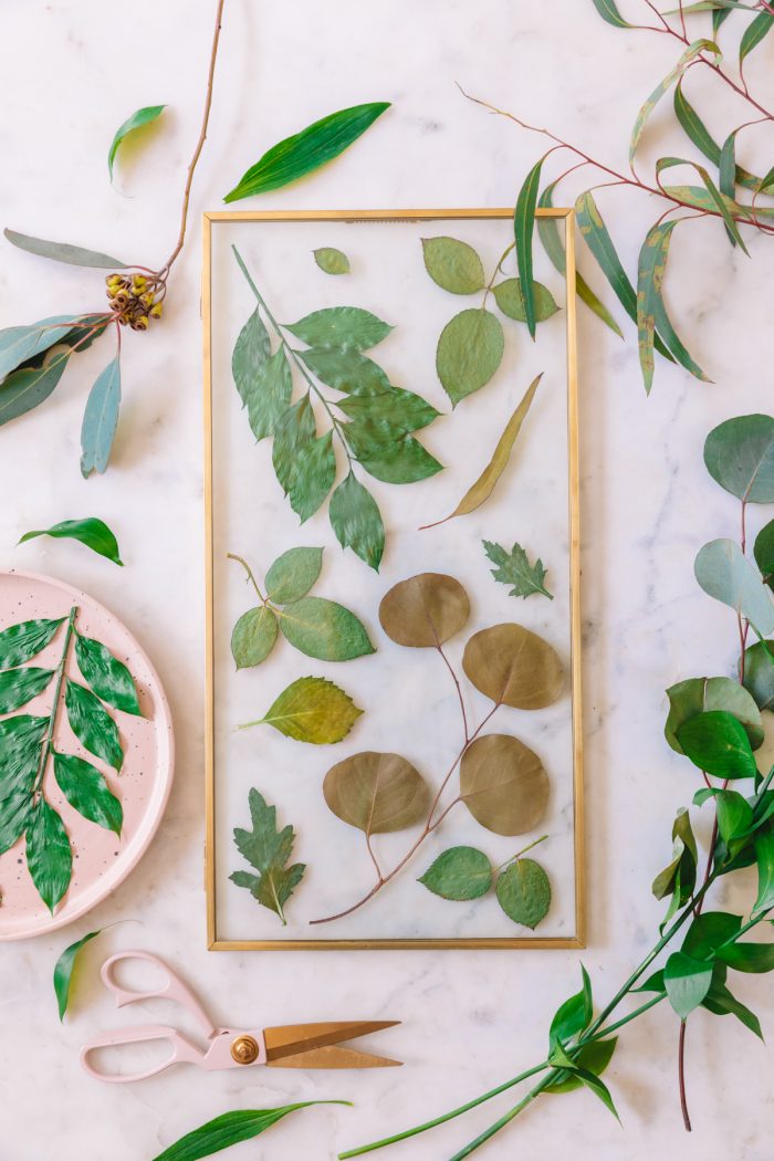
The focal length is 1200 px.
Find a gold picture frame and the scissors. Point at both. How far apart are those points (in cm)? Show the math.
Gold picture frame: at (573, 597), depth ~ 66.0 cm
Scissors: at (229, 1039), depth ~ 65.8 cm
Gap in the image plane ~ 30.7 cm
Depth gap = 66.0 - 65.8 = 0.2 cm
Straight-line distance = sqrt(gap in the image plane**2 + depth gap**2) = sqrt(30.7**2 + 0.2**2) = 30.7 cm
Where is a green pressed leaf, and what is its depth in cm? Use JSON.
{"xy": [525, 239], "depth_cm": 61.6}
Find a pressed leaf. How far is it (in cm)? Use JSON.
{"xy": [306, 149], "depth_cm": 65.7}
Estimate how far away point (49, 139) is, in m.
0.673
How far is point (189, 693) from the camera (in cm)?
67.4
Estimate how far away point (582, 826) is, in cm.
65.8
